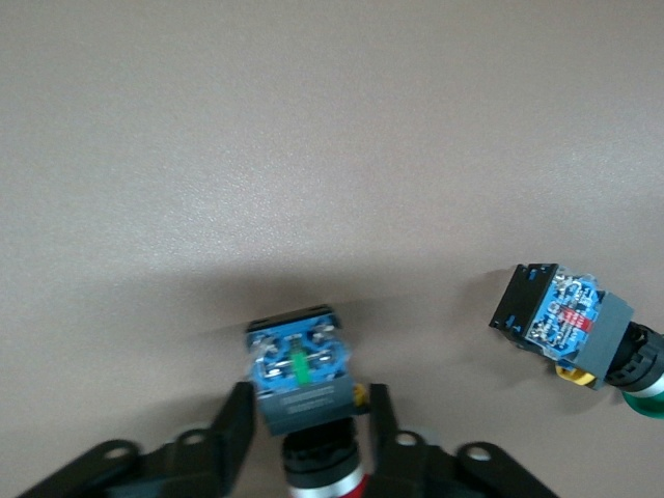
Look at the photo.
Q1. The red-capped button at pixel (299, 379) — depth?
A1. About 13.9 centimeters.

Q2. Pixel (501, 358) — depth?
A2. About 18.1 centimeters.

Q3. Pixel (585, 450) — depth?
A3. About 18.7 centimeters.

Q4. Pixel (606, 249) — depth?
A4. About 19.0 centimeters.

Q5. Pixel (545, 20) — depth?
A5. About 18.6 centimeters.

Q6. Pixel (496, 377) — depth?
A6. About 18.1 centimeters.

